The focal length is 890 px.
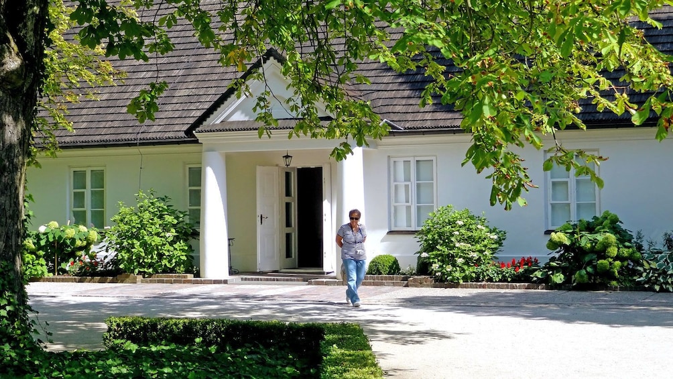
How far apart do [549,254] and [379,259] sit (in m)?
3.75

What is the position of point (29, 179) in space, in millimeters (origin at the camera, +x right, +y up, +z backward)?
(-8260, 270, -23953)

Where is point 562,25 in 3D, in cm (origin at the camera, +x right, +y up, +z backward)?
(167, 121, -662)

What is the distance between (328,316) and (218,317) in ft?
5.45

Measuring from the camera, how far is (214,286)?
20.0m

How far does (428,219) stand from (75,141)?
9484 millimetres

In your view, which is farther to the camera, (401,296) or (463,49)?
(401,296)

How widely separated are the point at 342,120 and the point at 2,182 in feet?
19.3

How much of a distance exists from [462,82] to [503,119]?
0.46 meters

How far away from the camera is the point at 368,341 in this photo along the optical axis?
8992 millimetres

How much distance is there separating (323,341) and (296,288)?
33.8ft

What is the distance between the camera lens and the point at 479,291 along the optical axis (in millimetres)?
17797

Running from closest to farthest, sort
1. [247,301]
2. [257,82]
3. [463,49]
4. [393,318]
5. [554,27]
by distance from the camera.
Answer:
1. [554,27]
2. [463,49]
3. [393,318]
4. [247,301]
5. [257,82]

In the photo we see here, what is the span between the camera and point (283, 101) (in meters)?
20.1

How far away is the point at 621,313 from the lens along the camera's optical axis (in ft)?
45.6

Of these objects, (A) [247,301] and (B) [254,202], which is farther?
(B) [254,202]

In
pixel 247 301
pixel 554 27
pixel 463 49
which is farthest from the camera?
pixel 247 301

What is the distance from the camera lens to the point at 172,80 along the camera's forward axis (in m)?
23.8

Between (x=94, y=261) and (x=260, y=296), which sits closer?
(x=260, y=296)

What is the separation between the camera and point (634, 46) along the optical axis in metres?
8.35

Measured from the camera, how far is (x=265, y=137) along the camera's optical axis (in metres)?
20.4

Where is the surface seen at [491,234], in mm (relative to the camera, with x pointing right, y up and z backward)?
(3322, -961, -19078)

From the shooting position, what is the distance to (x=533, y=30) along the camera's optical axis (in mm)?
9234
